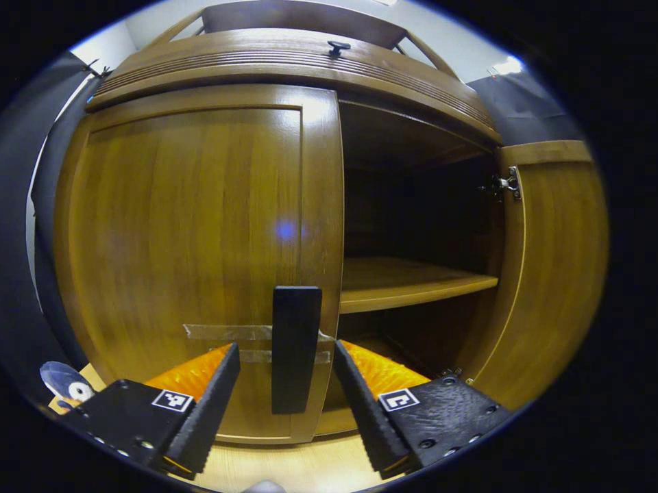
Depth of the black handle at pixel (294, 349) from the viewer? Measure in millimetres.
133 millimetres

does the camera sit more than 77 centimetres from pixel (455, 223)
No

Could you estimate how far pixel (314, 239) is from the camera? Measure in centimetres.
14.9 centimetres

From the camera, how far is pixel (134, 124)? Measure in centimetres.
9.5 centimetres

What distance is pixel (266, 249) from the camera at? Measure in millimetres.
141 millimetres

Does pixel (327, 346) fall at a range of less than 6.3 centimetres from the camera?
No

